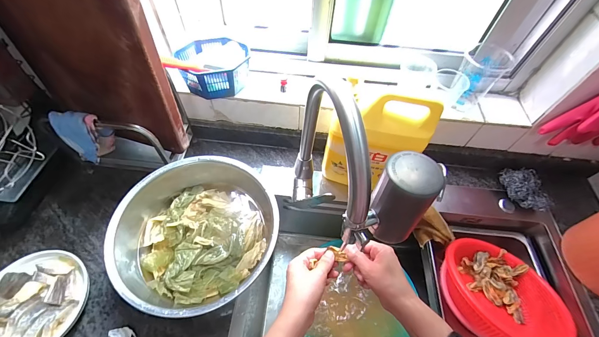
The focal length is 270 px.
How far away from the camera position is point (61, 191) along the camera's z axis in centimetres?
60.7

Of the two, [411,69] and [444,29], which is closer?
[411,69]

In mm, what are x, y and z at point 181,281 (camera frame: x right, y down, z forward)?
(-206, 197, 477)

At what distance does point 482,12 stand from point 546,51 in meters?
0.15

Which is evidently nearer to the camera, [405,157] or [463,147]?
[405,157]

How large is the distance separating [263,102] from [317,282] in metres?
0.40

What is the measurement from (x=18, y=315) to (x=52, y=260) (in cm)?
9.1

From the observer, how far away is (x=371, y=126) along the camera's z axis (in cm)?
47.0

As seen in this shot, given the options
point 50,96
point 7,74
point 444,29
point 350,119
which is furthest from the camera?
point 444,29

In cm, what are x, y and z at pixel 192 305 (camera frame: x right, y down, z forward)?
(-18.0, 22.9, 45.9)

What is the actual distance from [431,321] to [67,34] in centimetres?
67.6

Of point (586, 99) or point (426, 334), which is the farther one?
point (586, 99)

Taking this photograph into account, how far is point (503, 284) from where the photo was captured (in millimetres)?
593

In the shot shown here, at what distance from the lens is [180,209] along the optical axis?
0.55 metres

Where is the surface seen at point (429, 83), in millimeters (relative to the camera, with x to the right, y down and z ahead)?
(261, -171, 548)

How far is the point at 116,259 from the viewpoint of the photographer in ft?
1.44

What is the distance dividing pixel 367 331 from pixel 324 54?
23.85 inches

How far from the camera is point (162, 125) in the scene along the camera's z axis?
1.731ft

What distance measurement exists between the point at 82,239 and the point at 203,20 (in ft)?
1.72

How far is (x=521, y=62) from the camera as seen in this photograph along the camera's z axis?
59.2 cm

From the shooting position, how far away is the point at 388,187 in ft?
0.94

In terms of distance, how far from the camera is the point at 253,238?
527mm

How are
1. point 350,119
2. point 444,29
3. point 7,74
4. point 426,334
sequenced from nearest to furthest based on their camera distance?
point 350,119 < point 426,334 < point 7,74 < point 444,29
